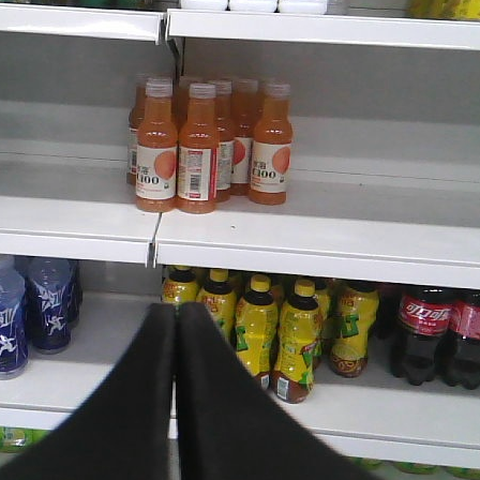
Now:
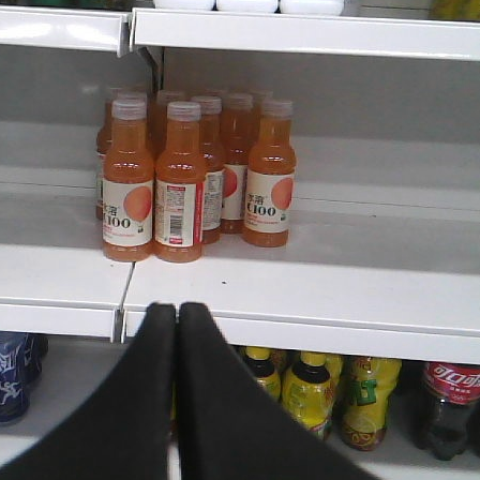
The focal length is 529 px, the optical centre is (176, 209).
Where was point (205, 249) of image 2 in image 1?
[217, 205]
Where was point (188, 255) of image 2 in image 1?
[204, 208]
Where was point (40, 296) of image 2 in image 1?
[90, 233]
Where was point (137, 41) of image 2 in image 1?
[170, 33]
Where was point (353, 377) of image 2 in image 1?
[339, 314]
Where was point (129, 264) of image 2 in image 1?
[157, 214]
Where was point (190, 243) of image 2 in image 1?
[206, 198]
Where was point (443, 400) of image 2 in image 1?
[413, 332]
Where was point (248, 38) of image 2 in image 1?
[252, 30]
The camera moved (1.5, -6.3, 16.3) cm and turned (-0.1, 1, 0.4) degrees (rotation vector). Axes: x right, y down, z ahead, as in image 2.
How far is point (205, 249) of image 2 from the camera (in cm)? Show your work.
In image 1: (217, 205)
Lens distortion: small
Corrected for the turn = (217, 205) rotated by (0.1, -1, -0.4) degrees = (208, 204)
Parallax in y = 204 - 249 = -45 px
Pixels from centre = 204 - 209 = -5 px
Depth = (focal length × move down - pixels from centre × move ahead) / parallax = (529 × (-6.3) - (-5) × 16.3) / (-45) = (-3332.7 - (-81.5)) / (-45) = -3251.2 / (-45) = 72.2 cm
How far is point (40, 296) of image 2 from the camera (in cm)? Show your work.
In image 1: (90, 233)
Lens distortion: small
Corrected for the turn = (90, 233) rotated by (0.1, -1, -0.4) degrees = (81, 233)
Parallax in y = 233 - 296 = -63 px
Pixels from centre = 233 - 209 = 24 px
Depth = (focal length × move down - pixels from centre × move ahead) / parallax = (529 × (-6.3) - 24 × 16.3) / (-63) = (-3332.7 - 391.2) / (-63) = -3723.9 / (-63) = 59.1 cm
